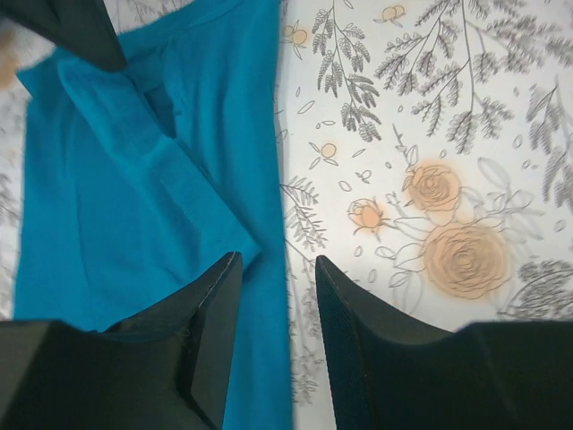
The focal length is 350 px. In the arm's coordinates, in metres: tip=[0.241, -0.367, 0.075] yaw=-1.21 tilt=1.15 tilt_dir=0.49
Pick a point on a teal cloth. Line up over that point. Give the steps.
Teal cloth: at (152, 167)
Going straight down, the gripper lands at: (306, 274)
Offset right in the picture ≈ -0.083 m
Offset up in the picture ≈ 0.060 m
Picture right, in the arm's axes = (cos(yaw), sin(yaw)) = (cos(-1.21), sin(-1.21)) = (0.353, -0.936)
Picture up, in the arm's axes = (-sin(yaw), cos(yaw)) = (0.936, 0.353)
Move = offset right × picture right + offset up × picture up = -0.083 × (0.353, -0.936) + 0.060 × (0.936, 0.353) = (0.027, 0.099) m
New position = tip + move = (0.241, -0.367) + (0.027, 0.099) = (0.268, -0.268) m
Distance to move = √(0.027² + 0.099²) = 0.103 m
Lined up already (within 0.02 m)? 0.103 ≥ 0.02, so no
